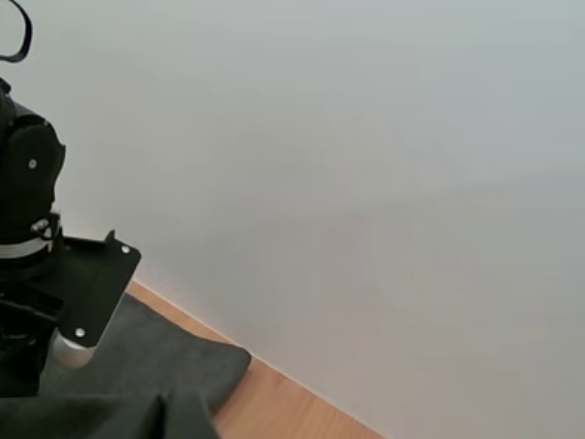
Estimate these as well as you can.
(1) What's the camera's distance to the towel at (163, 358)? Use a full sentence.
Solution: Measured from the camera, the towel at (163, 358) is 62.5 cm away.
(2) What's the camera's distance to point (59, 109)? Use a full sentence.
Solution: Measured from the camera, point (59, 109) is 70.4 cm away.
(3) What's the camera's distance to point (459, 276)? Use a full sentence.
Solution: Measured from the camera, point (459, 276) is 56.3 cm away.
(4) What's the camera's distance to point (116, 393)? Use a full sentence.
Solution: Measured from the camera, point (116, 393) is 55.6 cm away.
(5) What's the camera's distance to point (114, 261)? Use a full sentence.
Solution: Measured from the camera, point (114, 261) is 43.4 cm away.
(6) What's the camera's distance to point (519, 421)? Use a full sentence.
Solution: Measured from the camera, point (519, 421) is 58.0 cm away.
